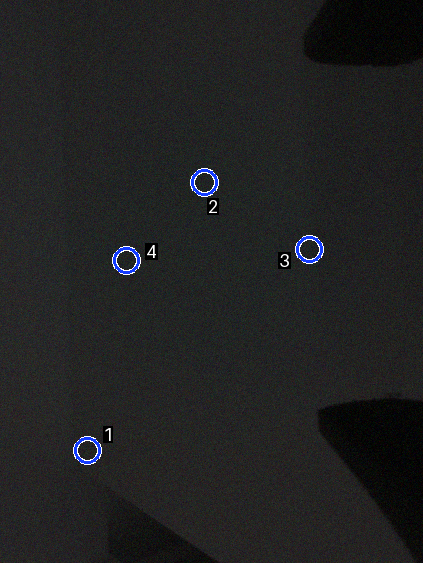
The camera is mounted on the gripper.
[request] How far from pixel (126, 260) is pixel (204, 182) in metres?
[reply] 0.145
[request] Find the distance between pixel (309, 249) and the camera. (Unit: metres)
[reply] 0.309
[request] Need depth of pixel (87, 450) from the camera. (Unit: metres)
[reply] 0.617
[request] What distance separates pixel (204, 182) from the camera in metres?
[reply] 0.392
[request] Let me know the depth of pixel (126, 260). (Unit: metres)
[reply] 0.505
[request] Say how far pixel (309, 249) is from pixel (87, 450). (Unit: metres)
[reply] 0.414
